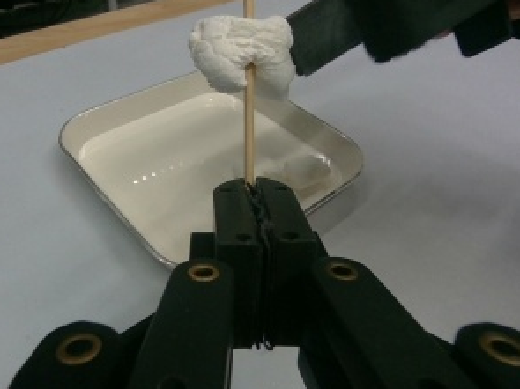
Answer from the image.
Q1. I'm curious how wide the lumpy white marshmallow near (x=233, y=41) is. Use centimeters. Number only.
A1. 2.4

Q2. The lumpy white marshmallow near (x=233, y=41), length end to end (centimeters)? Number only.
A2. 3.7

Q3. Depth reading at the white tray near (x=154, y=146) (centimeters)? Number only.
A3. 26.1

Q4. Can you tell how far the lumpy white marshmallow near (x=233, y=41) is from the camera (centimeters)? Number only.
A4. 13.1

